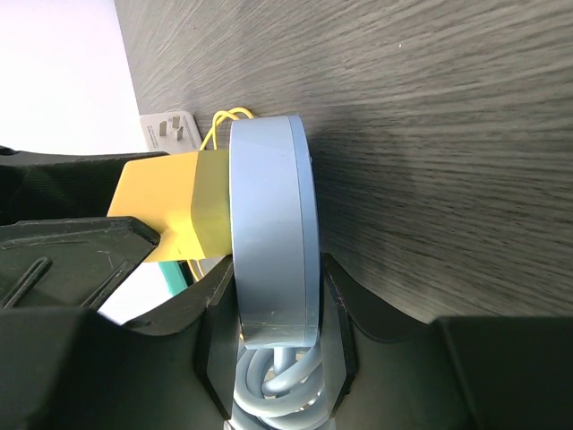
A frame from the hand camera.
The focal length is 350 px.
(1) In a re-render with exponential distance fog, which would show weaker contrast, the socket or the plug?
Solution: the plug
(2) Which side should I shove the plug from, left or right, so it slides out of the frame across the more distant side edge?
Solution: left
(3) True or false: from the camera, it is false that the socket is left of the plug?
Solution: true
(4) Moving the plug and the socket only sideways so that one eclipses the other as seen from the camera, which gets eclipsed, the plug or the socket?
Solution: the plug
